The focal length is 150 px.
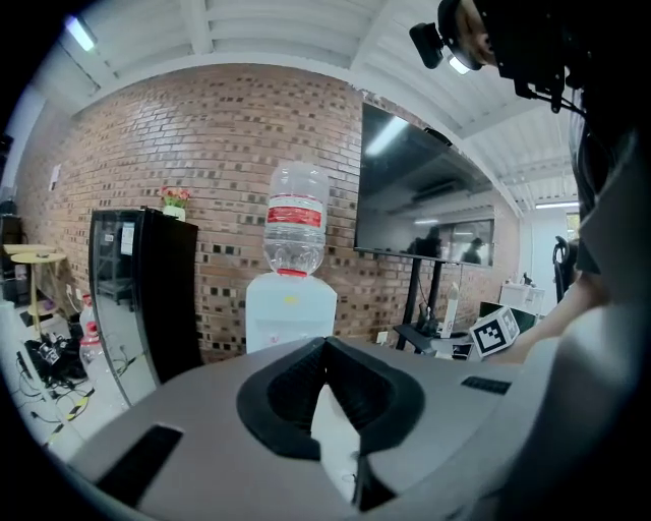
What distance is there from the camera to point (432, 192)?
66.6cm

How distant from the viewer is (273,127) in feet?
2.62

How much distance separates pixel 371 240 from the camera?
59.2 centimetres

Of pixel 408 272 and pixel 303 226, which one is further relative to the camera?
pixel 408 272

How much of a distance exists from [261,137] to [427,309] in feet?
4.81

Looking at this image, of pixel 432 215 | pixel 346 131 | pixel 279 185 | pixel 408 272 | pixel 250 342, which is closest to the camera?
pixel 250 342

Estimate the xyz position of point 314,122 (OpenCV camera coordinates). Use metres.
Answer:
(-0.088, -0.977, 0.871)

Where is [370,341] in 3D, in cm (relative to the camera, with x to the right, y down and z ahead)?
(35.0, 65.5, 112.4)

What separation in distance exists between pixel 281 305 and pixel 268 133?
3.437ft

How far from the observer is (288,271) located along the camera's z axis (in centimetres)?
54.4

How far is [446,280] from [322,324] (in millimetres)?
1483

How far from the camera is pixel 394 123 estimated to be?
0.59 metres

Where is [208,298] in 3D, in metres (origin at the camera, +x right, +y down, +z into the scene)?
(-0.723, 0.235, 0.780)

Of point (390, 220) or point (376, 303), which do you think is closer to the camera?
point (390, 220)

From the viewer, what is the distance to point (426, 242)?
26.51 inches

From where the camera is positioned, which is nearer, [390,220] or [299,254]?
[299,254]

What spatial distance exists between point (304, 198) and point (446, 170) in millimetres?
851

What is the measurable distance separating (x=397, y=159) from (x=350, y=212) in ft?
1.48

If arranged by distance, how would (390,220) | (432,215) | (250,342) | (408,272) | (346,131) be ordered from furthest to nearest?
(408,272) > (346,131) > (432,215) > (390,220) > (250,342)

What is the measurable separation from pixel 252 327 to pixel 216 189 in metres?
0.81

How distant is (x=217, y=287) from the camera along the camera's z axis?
31.23 inches

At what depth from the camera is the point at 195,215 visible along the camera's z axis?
72.3cm

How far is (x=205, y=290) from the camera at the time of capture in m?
0.77
